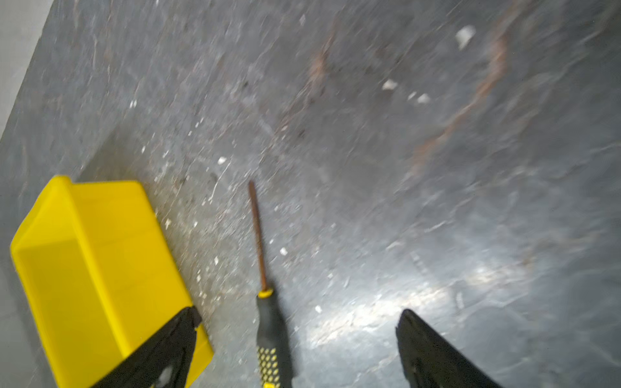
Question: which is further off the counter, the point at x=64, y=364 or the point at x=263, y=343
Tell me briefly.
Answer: The point at x=64, y=364 is higher.

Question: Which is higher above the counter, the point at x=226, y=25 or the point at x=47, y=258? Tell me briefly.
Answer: It's the point at x=47, y=258.

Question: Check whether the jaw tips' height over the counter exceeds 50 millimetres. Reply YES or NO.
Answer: YES

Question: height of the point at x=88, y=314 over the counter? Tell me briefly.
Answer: Its height is 35 millimetres.

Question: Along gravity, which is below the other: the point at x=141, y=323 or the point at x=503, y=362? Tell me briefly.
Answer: The point at x=503, y=362 is lower.

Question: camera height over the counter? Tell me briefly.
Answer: It's 174 millimetres up.

